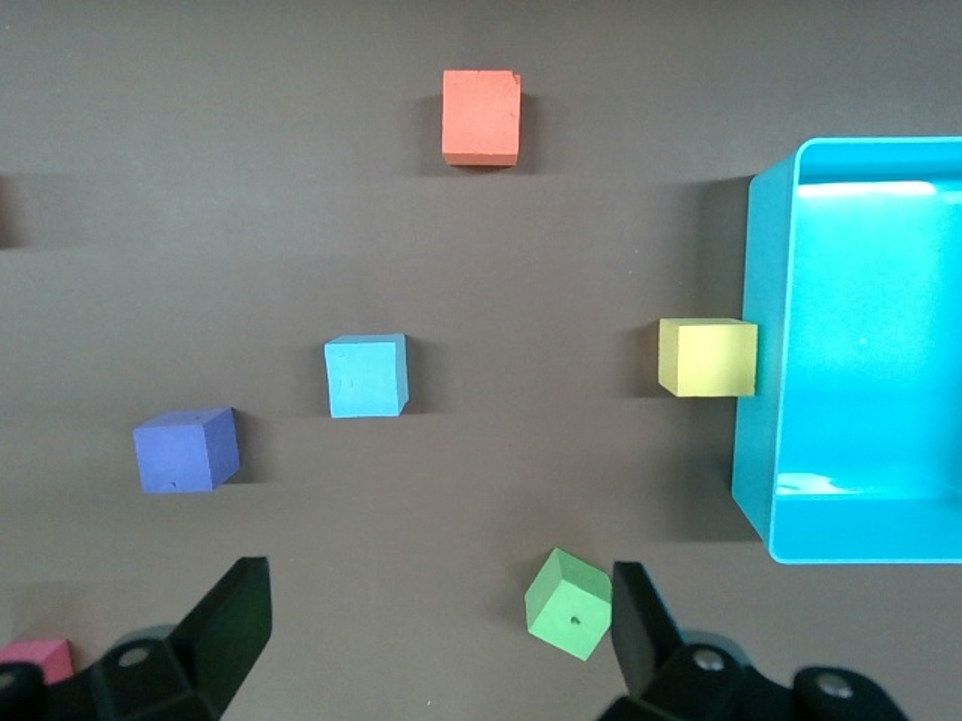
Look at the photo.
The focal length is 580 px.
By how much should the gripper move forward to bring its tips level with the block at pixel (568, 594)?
32.5 cm
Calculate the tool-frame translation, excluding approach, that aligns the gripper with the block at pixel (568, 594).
8.8 cm right / 18.2 cm down
